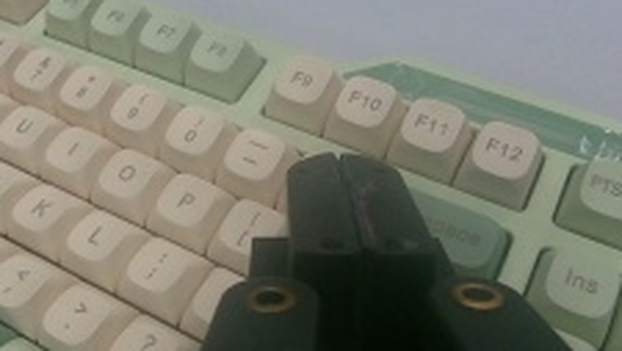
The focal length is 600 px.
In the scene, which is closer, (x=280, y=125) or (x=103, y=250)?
(x=103, y=250)

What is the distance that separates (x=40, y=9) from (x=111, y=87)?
5.9 centimetres

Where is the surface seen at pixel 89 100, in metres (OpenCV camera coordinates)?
(-0.063, -0.021, 0.171)

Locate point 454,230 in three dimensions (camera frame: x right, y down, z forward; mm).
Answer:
(33, 13, 140)

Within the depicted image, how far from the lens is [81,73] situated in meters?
0.177

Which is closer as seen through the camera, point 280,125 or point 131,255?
point 131,255

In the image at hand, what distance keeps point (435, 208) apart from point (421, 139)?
2.0 cm

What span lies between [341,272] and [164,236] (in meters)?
0.082

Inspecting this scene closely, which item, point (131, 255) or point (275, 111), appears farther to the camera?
point (275, 111)

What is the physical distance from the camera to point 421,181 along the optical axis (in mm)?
155

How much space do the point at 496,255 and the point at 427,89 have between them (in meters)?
0.057

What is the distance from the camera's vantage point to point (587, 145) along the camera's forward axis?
0.161 metres

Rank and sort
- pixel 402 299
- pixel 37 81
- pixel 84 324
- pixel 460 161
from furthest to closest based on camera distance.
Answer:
pixel 37 81
pixel 460 161
pixel 84 324
pixel 402 299

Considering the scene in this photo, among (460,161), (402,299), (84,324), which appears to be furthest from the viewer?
(460,161)

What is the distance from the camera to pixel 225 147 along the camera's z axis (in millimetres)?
162

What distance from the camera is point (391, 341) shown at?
0.267ft

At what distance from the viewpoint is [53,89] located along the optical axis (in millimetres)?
178

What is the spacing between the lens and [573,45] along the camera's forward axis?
0.767 feet

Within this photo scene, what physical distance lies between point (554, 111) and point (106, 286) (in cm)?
12.7

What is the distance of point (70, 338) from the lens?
5.17 inches

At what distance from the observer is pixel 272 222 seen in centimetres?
14.7

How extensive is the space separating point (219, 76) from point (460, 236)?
8.2 centimetres

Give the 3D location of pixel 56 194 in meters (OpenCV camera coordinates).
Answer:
(-0.067, 0.005, 0.156)
